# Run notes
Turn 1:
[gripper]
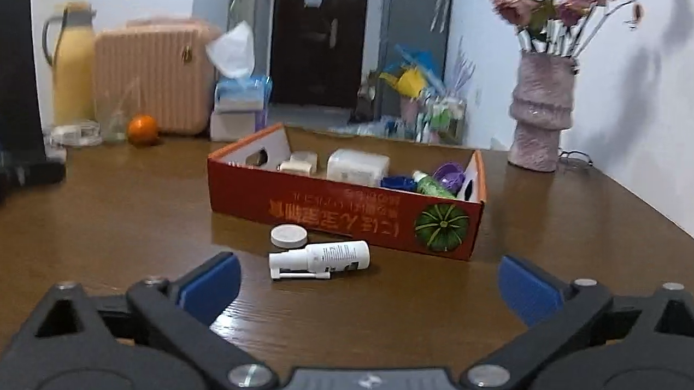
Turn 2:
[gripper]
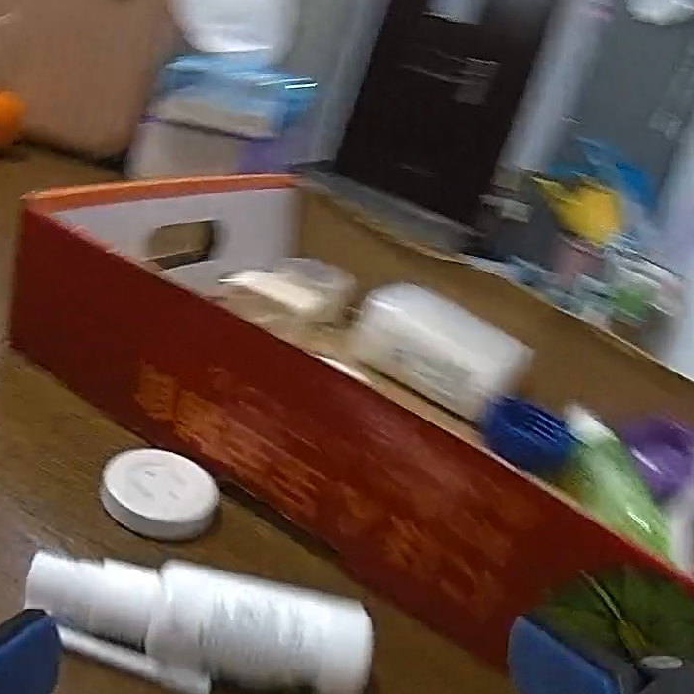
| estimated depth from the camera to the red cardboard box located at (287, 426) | 25 centimeters |
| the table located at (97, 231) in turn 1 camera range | 40 centimeters |
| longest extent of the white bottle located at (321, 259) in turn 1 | 10 centimeters |
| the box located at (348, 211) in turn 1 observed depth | 44 centimeters |
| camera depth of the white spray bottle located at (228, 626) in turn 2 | 19 centimeters |
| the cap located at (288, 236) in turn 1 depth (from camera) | 43 centimeters |
